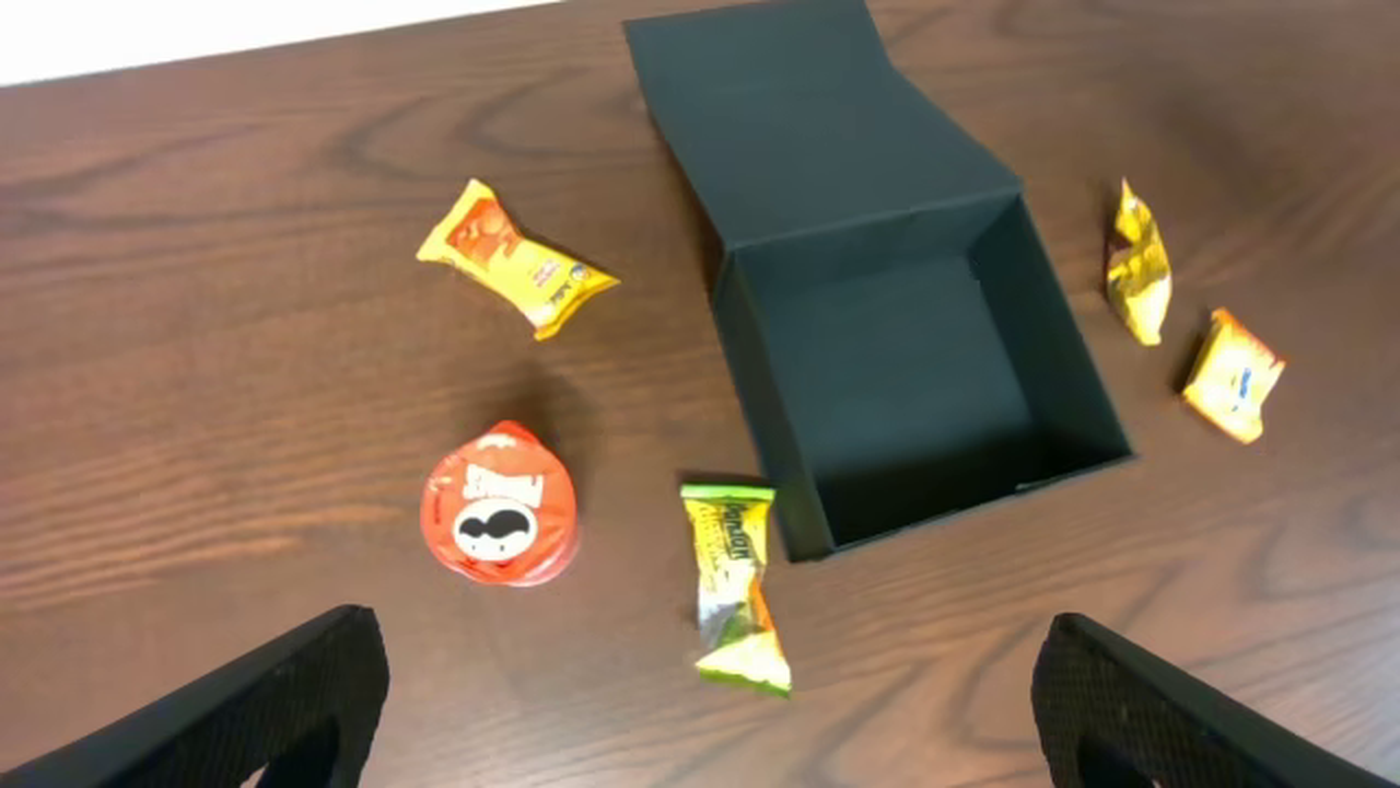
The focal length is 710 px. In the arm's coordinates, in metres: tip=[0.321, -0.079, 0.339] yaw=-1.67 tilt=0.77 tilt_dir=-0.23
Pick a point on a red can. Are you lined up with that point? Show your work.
Red can: at (497, 517)
Going straight down, the gripper lands at: (628, 627)
Error right in the picture ~ -0.067 m
Error up in the picture ~ 0.050 m
Picture right, in the arm's axes = (cos(yaw), sin(yaw)) = (cos(-1.67), sin(-1.67)) = (-0.099, -0.995)
Picture up, in the arm's axes = (-sin(yaw), cos(yaw)) = (0.995, -0.099)
Move = error right * picture right + error up * picture up = -0.067 * (-0.099, -0.995) + 0.050 * (0.995, -0.099) = (0.056, 0.062) m
Goal = tip + move = (0.321, -0.079) + (0.056, 0.062) = (0.377, -0.017) m
Distance to move = sqrt(0.056**2 + 0.062**2) = 0.084 m
Lined up (within 0.02 m)? 0.084 >= 0.02, so no
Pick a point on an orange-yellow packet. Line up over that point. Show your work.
Orange-yellow packet: at (547, 283)
Going straight down, the gripper lands at: (628, 627)
Error right in the picture ~ -0.060 m
Error up in the picture ~ 0.206 m
Picture right, in the arm's axes = (cos(yaw), sin(yaw)) = (cos(-1.67), sin(-1.67)) = (-0.099, -0.995)
Picture up, in the arm's axes = (-sin(yaw), cos(yaw)) = (0.995, -0.099)
Move = error right * picture right + error up * picture up = -0.060 * (-0.099, -0.995) + 0.206 * (0.995, -0.099) = (0.211, 0.039) m
Goal = tip + move = (0.321, -0.079) + (0.211, 0.039) = (0.532, -0.040) m
Distance to move = sqrt(0.211**2 + 0.039**2) = 0.215 m
Lined up before the move (within 0.02 m)? 0.215 >= 0.02, so no
